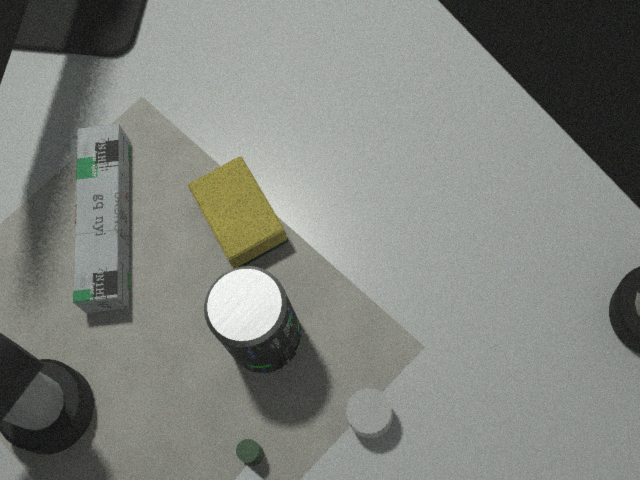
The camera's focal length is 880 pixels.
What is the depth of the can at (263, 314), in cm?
75.9
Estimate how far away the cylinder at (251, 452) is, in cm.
84.7
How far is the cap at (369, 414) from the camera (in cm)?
79.0
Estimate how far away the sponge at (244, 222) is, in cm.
92.5
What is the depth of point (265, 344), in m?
0.770
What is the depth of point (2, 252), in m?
0.939
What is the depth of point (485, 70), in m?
0.955
